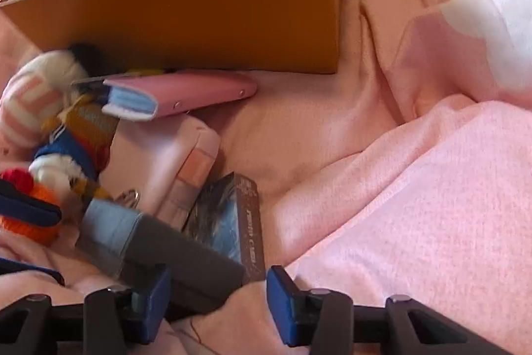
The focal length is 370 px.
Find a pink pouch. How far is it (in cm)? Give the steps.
Pixel: (172, 160)
Endpoints: (138, 201), (181, 115)
Size in the image = √((181 − 138)² + (201 − 115)²) = 96 px
Physical size ≈ 6.6 cm
Distance = focal length × physical size / size in the image = 370 × 6.6 / 96 = 25.4 cm
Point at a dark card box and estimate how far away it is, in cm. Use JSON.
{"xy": [230, 219], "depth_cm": 23.4}
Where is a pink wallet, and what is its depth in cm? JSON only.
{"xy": [186, 90], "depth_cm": 24.7}
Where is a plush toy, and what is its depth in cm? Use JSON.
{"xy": [77, 140], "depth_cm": 26.4}
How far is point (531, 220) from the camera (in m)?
0.099
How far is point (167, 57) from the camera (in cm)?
30.9
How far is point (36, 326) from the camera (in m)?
0.072
